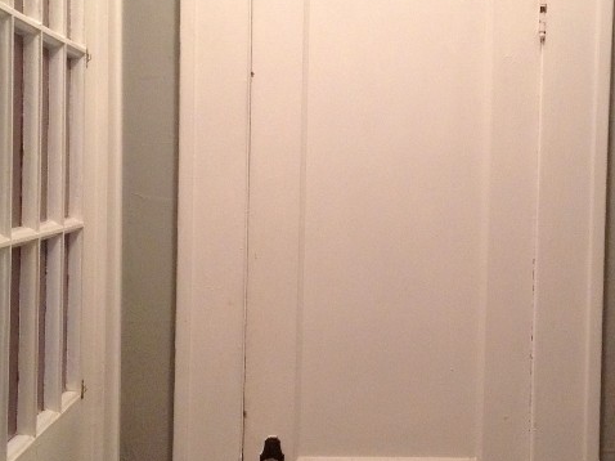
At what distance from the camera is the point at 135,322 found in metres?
1.68

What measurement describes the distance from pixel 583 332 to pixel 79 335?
3.08ft

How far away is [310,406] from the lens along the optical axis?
5.48 feet

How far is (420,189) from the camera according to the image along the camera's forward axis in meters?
1.64

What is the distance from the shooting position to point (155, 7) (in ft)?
5.46

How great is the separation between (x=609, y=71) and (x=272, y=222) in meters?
0.71

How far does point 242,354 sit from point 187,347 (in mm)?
106

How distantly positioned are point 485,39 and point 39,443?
1.06 m

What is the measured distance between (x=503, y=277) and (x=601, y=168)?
0.28m

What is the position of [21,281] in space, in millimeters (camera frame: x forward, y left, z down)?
(1270, 409, 73)

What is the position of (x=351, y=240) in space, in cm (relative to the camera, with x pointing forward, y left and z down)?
(165, -9, 2)

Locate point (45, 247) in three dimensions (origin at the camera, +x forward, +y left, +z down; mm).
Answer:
(1371, 405, 27)

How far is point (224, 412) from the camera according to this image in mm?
1659

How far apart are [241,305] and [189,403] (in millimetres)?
212

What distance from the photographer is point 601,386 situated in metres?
1.63

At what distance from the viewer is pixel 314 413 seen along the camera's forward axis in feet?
5.47

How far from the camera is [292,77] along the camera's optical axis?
164 centimetres

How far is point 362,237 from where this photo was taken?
5.42ft
